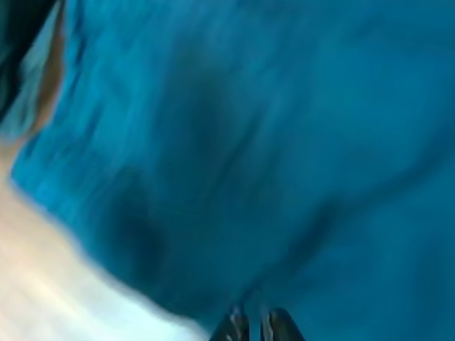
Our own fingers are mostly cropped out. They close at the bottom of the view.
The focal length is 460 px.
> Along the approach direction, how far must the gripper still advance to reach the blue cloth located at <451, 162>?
13.5 cm.
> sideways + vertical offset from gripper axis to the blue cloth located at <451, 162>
9.3 cm right / 2.4 cm down.
